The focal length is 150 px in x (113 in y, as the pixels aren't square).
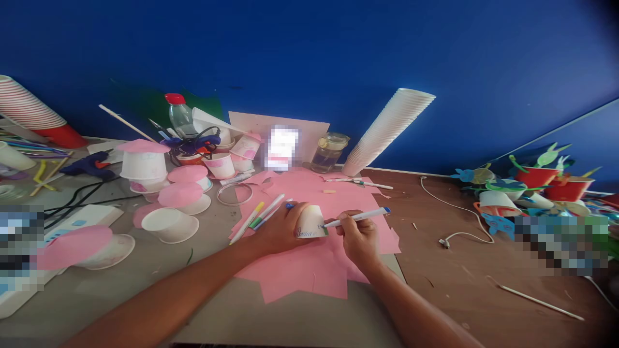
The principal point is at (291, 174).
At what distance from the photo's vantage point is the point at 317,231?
0.905ft

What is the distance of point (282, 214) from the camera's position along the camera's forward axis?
0.292m

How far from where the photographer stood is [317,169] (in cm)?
49.2

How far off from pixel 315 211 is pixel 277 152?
0.852 feet

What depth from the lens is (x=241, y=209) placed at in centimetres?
35.9

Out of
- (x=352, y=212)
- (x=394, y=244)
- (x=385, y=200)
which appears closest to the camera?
(x=352, y=212)

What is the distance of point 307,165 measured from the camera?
20.23 inches

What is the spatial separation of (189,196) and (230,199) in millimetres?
97

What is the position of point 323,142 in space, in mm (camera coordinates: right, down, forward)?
(80, -107, 389)

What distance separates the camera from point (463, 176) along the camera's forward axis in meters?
0.505

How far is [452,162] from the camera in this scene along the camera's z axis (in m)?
0.491

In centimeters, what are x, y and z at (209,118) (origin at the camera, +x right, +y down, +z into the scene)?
(-19.1, -17.0, 35.6)

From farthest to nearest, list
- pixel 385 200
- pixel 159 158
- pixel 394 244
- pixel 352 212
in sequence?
1. pixel 385 200
2. pixel 394 244
3. pixel 159 158
4. pixel 352 212

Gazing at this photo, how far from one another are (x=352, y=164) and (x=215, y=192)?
39.0 cm

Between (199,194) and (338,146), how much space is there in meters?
0.344

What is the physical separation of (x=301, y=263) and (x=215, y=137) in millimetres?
381

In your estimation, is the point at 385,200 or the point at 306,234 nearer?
the point at 306,234

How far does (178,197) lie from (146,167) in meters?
0.090

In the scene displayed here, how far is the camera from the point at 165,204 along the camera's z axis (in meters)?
0.283

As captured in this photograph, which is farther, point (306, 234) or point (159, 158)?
point (159, 158)

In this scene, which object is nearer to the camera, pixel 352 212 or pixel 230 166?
pixel 352 212

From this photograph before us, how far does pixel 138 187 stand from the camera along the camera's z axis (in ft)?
0.995

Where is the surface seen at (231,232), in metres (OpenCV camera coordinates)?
(-0.125, 0.159, 0.314)
